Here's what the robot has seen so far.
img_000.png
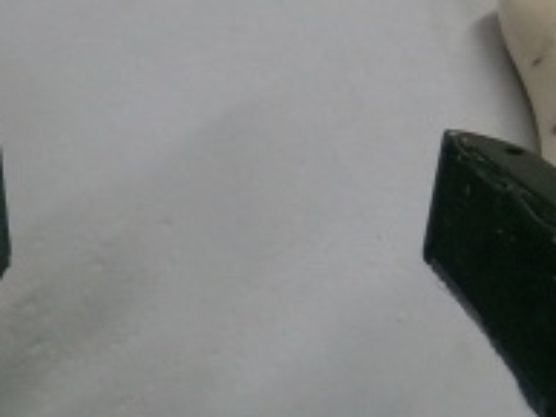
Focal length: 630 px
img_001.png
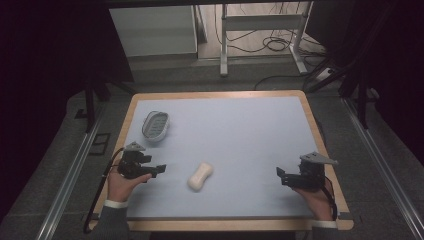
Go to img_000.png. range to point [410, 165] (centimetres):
18.4
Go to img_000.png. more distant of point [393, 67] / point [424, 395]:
point [393, 67]
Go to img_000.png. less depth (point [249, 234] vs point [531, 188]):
point [531, 188]
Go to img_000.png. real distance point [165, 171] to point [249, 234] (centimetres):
2.7
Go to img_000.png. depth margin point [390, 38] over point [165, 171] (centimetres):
4.2
